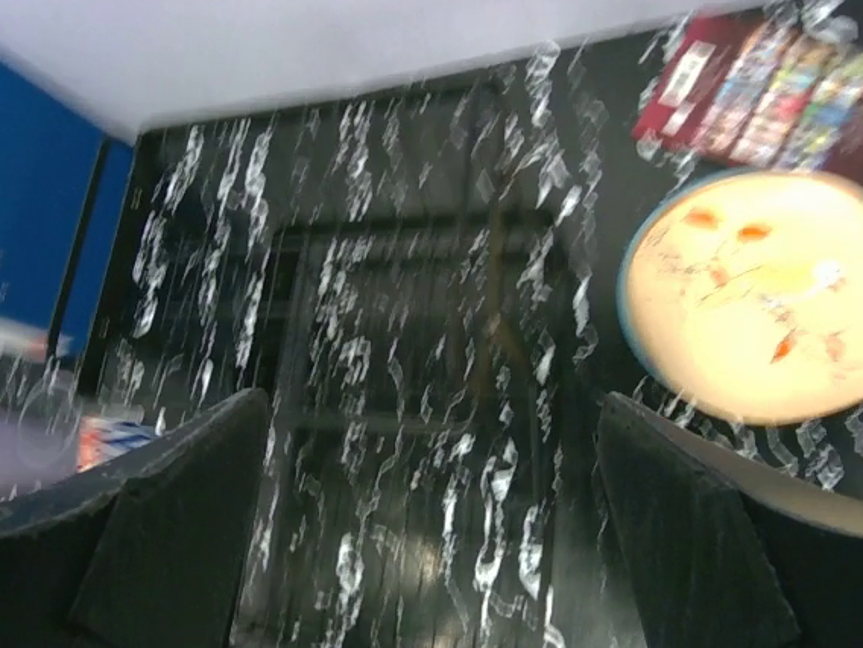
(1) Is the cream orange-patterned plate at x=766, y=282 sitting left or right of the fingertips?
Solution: right
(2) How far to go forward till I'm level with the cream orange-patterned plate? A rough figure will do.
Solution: around 248 mm
